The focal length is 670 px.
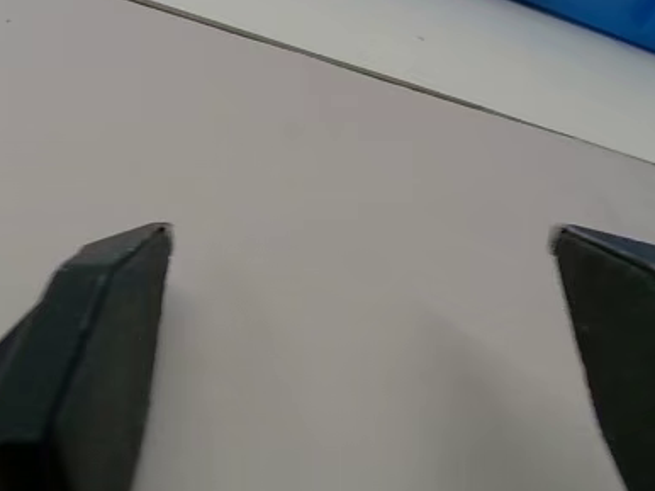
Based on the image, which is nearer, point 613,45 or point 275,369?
point 275,369

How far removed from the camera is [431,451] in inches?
4.24

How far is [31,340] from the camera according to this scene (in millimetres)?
64

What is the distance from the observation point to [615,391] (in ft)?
0.278

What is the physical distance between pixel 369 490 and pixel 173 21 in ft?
0.431

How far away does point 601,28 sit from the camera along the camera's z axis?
0.336 m

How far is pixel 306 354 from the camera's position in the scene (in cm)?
11.3

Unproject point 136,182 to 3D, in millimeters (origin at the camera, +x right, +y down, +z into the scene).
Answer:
(-37, -12, 126)

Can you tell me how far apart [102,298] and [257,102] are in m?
0.101

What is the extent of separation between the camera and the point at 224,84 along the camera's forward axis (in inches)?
6.42

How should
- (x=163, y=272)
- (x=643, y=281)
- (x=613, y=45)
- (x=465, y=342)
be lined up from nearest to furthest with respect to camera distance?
1. (x=643, y=281)
2. (x=163, y=272)
3. (x=465, y=342)
4. (x=613, y=45)

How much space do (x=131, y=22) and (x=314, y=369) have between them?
108 millimetres

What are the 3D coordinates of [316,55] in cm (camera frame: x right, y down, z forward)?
(-0.3, -5.5, 19.2)

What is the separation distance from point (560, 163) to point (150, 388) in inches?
5.82

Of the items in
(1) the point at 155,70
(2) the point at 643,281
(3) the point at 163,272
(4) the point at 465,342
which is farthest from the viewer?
(1) the point at 155,70

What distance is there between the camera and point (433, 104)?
19.7cm

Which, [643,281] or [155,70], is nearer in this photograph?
[643,281]

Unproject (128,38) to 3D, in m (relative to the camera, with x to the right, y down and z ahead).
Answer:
(-0.050, -0.052, 0.162)

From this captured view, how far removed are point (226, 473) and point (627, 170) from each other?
0.172m

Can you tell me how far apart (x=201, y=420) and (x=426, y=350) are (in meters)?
0.044

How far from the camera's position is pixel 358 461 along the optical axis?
0.103m

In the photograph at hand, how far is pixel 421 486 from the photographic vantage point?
103 mm

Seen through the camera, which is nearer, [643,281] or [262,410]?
[643,281]
